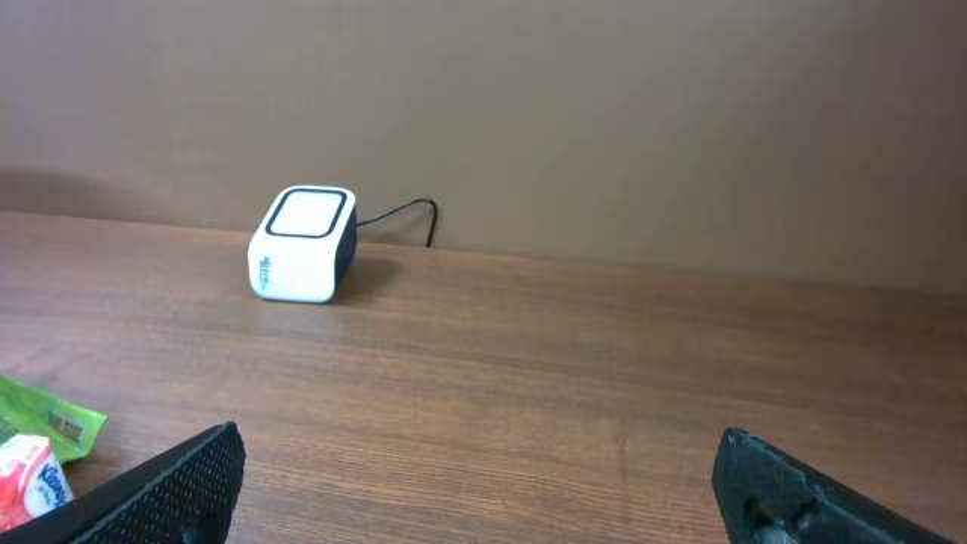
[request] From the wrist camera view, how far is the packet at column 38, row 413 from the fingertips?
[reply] 36 centimeters
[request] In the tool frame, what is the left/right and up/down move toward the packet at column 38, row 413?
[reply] left by 29 centimeters, down by 14 centimeters
